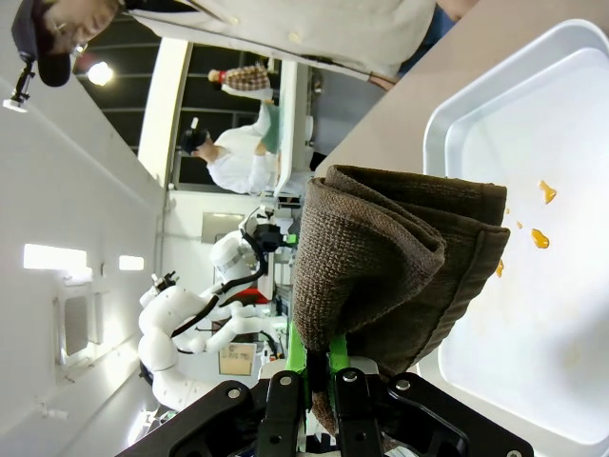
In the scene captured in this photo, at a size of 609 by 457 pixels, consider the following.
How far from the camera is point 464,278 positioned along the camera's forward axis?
0.450 ft

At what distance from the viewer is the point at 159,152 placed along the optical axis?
5319 mm

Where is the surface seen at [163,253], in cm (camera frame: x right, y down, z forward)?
(-233.0, 31.0, 540.3)

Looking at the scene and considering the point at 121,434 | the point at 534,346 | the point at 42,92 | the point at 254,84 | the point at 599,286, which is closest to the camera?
the point at 599,286

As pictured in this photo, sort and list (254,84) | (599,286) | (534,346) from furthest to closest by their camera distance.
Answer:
(254,84) → (534,346) → (599,286)

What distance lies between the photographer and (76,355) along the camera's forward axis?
8.268 feet

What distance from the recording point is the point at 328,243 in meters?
0.108

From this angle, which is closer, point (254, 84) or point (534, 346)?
point (534, 346)

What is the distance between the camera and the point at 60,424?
1995mm

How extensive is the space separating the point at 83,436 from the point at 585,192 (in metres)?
3.610

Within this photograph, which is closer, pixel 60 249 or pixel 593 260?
pixel 593 260

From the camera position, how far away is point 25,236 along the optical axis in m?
1.871

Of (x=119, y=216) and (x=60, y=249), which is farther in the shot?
(x=119, y=216)

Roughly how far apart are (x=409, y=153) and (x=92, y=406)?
359.2 cm

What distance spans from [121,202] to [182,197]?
5.613 feet

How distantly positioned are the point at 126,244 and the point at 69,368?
1.984 metres

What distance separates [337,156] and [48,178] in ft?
7.932

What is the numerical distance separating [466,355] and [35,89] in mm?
2800

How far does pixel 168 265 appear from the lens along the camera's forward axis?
5.405 m

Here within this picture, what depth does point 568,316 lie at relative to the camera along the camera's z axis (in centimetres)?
22.2

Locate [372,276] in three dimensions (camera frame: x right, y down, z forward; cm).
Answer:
(2.2, 1.4, 11.1)

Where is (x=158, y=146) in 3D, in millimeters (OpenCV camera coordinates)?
(-2435, -1476, 5315)

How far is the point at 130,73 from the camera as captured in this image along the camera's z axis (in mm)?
5040
